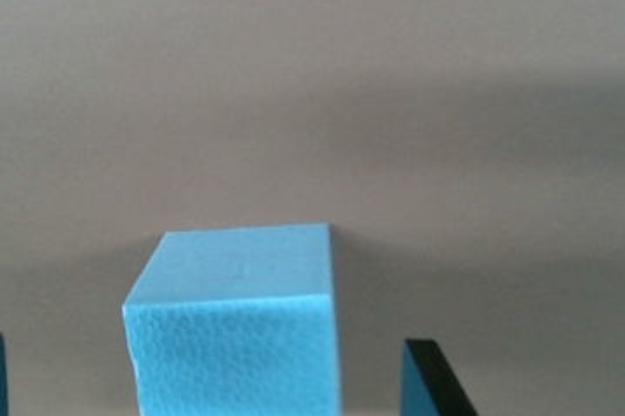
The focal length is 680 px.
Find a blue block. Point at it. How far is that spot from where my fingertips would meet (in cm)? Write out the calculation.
Where the fingertips would meet: pixel (210, 354), depth ~ 16.4 cm
Blue block: pixel (228, 314), depth ~ 18.4 cm
Ahead = object depth - fingertip depth = 18.4 - 16.4 = 2.0 cm
Right of the fingertips ~ 0.4 cm
Down from the fingertips ~ -0.4 cm
Total distance = sqrt(ahead**2 + right**2 + down**2) = sqrt(2.0**2 + 0.4**2 + (-0.4)**2) = 2.1 cm
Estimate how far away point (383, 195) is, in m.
0.24
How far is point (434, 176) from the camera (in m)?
0.23
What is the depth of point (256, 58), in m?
0.23
